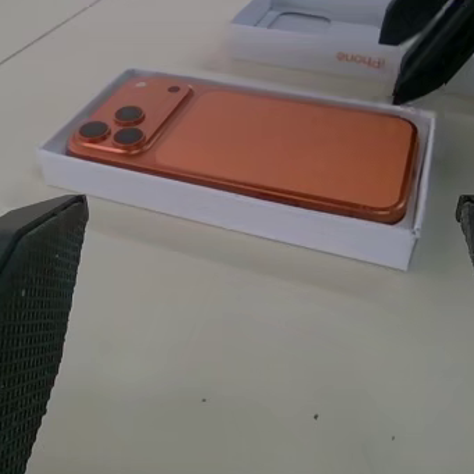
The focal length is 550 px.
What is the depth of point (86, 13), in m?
0.438
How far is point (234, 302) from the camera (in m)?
0.204
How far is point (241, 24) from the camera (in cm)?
35.8
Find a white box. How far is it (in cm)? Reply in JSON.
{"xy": [353, 238], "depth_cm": 21.1}
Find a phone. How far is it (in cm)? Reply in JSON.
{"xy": [335, 159], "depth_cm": 23.9}
